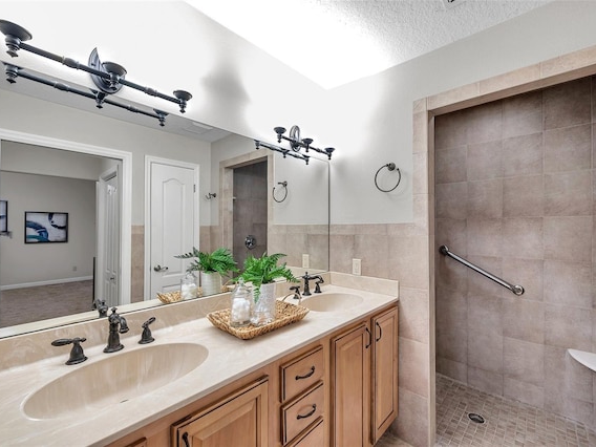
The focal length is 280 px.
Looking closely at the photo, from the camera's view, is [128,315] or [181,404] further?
[128,315]

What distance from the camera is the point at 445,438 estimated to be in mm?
1812

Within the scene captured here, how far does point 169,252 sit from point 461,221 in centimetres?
233

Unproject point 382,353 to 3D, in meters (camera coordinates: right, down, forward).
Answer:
(0.51, 0.78, 1.67)

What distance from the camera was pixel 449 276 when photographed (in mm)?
2500

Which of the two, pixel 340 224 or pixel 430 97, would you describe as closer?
pixel 430 97

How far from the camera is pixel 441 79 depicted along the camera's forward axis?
172 centimetres

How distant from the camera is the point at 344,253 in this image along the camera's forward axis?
216 centimetres

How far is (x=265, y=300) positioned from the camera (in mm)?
1333

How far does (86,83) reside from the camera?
118cm

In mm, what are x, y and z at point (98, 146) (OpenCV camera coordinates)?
(-857, -332, 1215)

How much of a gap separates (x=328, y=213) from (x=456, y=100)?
1143 millimetres

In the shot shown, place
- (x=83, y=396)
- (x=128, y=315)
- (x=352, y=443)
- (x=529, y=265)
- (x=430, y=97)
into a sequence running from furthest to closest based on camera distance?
1. (x=529, y=265)
2. (x=430, y=97)
3. (x=352, y=443)
4. (x=128, y=315)
5. (x=83, y=396)

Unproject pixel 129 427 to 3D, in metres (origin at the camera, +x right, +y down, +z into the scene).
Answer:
(-0.41, 0.49, 0.68)

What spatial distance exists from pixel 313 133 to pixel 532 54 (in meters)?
1.38

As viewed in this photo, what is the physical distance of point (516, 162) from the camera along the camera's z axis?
2176 mm

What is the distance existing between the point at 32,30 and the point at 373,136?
182 cm

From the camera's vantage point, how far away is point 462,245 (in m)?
2.43

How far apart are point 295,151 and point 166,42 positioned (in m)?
1.02

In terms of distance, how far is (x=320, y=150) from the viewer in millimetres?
2182

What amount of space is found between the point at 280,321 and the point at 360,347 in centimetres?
51

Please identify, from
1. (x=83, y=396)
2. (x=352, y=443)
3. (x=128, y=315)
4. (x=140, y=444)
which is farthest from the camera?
(x=352, y=443)

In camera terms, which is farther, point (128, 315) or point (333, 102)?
point (333, 102)
